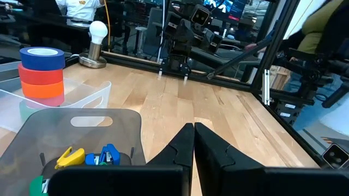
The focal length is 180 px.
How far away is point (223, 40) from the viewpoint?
4.018 feet

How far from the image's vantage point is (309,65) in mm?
810

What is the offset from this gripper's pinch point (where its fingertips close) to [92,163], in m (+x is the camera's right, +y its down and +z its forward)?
(-0.128, 0.070, 0.138)

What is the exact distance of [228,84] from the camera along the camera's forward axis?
76.5 cm

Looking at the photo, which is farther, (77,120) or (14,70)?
(14,70)

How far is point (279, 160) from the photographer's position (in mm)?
380

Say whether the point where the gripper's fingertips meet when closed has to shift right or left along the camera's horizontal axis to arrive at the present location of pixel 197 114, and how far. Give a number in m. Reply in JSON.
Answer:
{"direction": "right", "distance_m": 0.049}

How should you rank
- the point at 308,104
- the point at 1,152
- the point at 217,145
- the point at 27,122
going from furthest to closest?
1. the point at 308,104
2. the point at 1,152
3. the point at 27,122
4. the point at 217,145

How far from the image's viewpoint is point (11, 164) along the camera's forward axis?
18.4 centimetres

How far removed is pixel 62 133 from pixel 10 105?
3.79 inches

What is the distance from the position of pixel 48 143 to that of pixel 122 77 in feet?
1.295

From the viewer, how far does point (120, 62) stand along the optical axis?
0.727 metres

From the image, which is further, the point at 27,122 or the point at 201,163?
the point at 27,122

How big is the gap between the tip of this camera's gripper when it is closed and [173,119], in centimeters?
33.0

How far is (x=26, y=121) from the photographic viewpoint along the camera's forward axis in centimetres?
20.7

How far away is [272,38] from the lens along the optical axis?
27.10 inches

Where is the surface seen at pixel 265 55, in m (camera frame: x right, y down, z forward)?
(0.366, -0.183, 0.719)

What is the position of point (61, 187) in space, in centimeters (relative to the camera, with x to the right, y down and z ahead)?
(-2.4, 1.8, 3.6)

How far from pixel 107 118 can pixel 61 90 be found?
4.65 inches

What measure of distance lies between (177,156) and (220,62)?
2.359 ft

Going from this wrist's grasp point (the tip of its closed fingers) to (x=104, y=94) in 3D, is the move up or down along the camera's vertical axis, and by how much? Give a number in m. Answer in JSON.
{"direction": "up", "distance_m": 0.031}

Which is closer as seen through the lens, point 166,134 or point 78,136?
point 78,136

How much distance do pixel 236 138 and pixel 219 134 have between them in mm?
40

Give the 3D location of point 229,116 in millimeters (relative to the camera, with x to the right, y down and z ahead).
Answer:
(156, 50, 518)

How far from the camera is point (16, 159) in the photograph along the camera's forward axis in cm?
18.9

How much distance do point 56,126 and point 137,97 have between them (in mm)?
266

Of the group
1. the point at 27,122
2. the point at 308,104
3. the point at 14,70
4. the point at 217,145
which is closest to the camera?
the point at 217,145
